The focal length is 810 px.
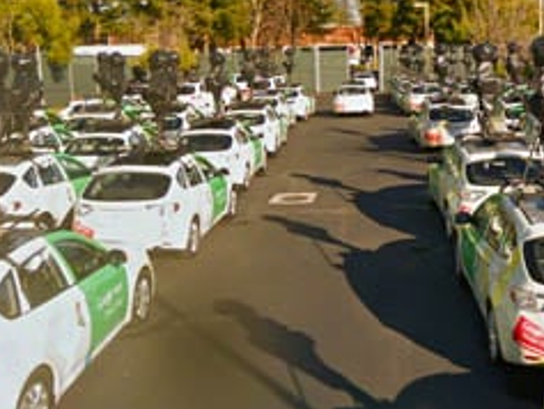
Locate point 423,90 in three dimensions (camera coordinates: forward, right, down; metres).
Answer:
(33.69, 6.37, -4.77)

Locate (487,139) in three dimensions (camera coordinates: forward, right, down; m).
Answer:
(13.47, 3.65, -1.11)

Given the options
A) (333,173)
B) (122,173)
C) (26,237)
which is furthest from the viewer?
(333,173)

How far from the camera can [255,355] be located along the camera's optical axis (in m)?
8.16

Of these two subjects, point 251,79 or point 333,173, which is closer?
point 333,173

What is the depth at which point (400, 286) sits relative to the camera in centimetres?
1026

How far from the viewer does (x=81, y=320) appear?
7238 mm

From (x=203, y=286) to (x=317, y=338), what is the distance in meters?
2.75

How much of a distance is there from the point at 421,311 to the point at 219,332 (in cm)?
228

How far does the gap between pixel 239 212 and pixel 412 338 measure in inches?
318

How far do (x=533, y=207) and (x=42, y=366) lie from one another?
4503mm

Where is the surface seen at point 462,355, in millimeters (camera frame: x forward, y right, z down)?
(7718, 1841, 1451)

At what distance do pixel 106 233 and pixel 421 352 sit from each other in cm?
528

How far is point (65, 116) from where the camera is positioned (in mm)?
29021

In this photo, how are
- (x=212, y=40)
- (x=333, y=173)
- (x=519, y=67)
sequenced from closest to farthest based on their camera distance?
1. (x=333, y=173)
2. (x=519, y=67)
3. (x=212, y=40)

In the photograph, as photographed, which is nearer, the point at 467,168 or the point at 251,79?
the point at 467,168

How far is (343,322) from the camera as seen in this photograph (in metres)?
8.98

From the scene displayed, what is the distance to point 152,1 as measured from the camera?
5175 centimetres

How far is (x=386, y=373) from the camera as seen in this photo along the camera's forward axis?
7392 mm

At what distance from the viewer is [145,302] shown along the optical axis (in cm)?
944

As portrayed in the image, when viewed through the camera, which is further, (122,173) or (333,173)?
(333,173)

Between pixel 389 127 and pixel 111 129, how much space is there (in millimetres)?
15055

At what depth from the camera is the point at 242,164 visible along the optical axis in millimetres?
17578
